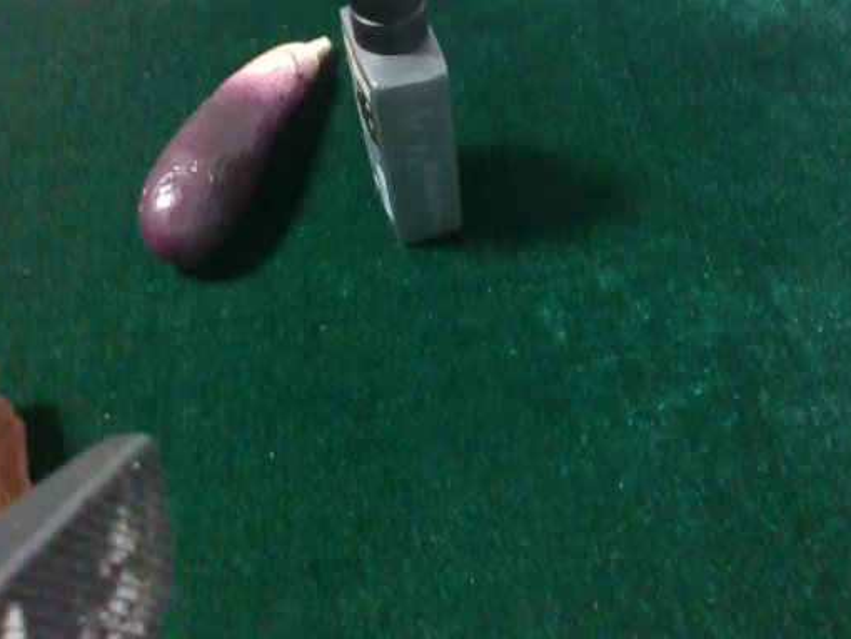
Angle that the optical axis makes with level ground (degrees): 54
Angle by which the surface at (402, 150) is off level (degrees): 88
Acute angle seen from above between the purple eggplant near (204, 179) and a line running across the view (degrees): 69
